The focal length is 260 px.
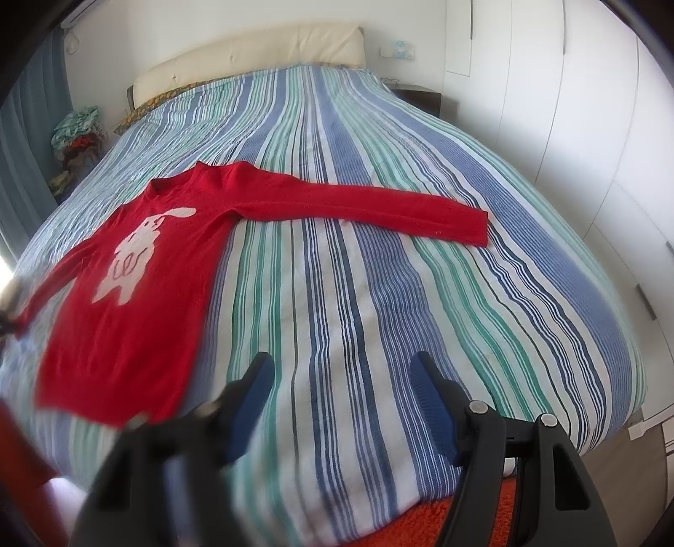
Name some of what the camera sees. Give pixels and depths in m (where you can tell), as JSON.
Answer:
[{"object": "small red sweater", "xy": [139, 303], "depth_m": 0.247}, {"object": "cream headboard", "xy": [252, 55]}]

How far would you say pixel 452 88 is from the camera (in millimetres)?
1366

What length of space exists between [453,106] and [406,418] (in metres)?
2.079

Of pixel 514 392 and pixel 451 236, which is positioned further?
pixel 451 236

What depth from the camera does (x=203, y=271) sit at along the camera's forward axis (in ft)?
0.897

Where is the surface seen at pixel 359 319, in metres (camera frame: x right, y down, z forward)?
(0.018, 0.029, 0.232)

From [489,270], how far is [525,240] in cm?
8.3

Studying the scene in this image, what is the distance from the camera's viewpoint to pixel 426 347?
20.7 cm

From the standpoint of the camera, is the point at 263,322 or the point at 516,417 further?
the point at 263,322

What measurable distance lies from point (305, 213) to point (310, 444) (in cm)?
27.4

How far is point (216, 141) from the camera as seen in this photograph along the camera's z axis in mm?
703

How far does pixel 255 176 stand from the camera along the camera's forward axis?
0.408m

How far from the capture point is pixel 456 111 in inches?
56.54

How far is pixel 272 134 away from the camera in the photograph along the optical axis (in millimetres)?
596

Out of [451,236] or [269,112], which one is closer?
[451,236]

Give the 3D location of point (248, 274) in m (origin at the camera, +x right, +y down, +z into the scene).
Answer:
(-0.101, -0.013, 0.277)

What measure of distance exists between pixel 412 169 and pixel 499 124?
126.4 cm

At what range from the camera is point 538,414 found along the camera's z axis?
0.136 m
